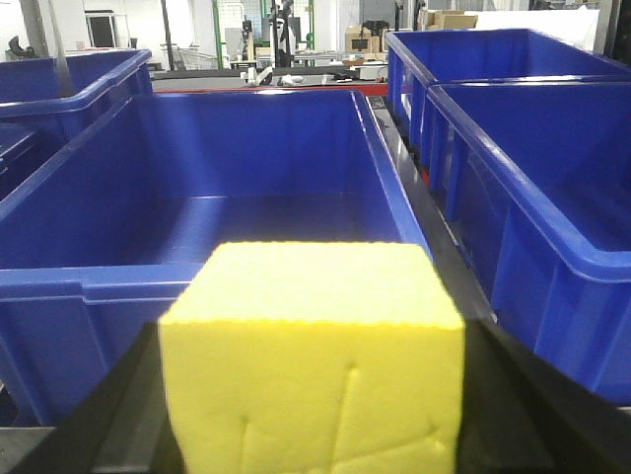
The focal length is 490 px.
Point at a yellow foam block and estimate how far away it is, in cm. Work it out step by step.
Location: (313, 287)
Endpoints: (162, 357), (463, 357)
Apparent size = 463 − 162 = 301 px
Actual size ≈ 4.7 cm
Depth = focal length × actual size ÷ apparent size = 490 × 4.7 ÷ 301 = 7.7 cm
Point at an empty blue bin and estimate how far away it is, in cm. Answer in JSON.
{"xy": [246, 212], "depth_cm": 77.7}
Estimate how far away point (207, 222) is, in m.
0.751
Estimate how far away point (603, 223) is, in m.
0.701
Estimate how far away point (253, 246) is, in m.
0.100
